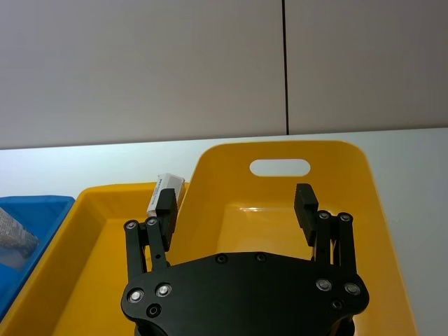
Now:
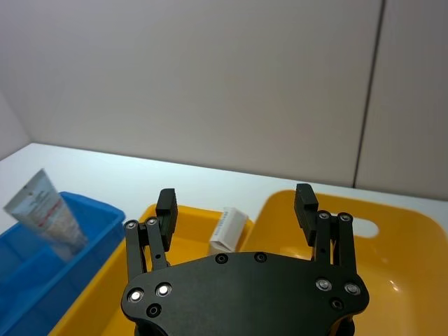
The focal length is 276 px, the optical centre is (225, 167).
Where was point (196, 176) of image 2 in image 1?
[129, 152]
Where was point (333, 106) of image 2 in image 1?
[252, 54]
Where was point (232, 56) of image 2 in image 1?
[138, 12]
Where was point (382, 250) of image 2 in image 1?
[316, 185]
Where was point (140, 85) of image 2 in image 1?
[41, 60]
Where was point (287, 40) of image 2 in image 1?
out of view
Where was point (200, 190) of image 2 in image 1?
[136, 166]
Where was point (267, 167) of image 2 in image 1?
[201, 129]
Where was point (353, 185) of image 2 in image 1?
[287, 132]
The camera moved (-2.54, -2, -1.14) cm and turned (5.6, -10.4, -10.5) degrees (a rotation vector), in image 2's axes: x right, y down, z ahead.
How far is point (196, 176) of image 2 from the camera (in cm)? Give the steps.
In image 1: (129, 152)
Lens distortion: small
With the camera's turn undone = (129, 152) rotated by (-5.6, 10.4, 10.5) degrees = (184, 167)
Disparity in x = 184 - 196 = -12 px
Pixels from centre = 184 - 225 = -41 px
Depth = (focal length * move right - pixels from centre * move ahead) / disparity = (276 * (-2.54) - (-41) * (-1.14)) / (-12) = (-701.04 - 46.74) / (-12) = -747.78 / (-12) = 62.3 cm
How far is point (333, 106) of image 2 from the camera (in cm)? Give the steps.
In image 1: (252, 54)
Lens distortion: small
With the camera's turn undone = (252, 54) rotated by (-5.6, 10.4, 10.5) degrees = (320, 92)
Disparity in y = 92 - 106 = -14 px
Pixels from centre = 92 - 167 = -75 px
Depth = (focal length * move down - pixels from centre * move ahead) / disparity = (276 * (-2) - (-75) * (-1.14)) / (-14) = (-552 - 85.5) / (-14) = -637.5 / (-14) = 45.5 cm
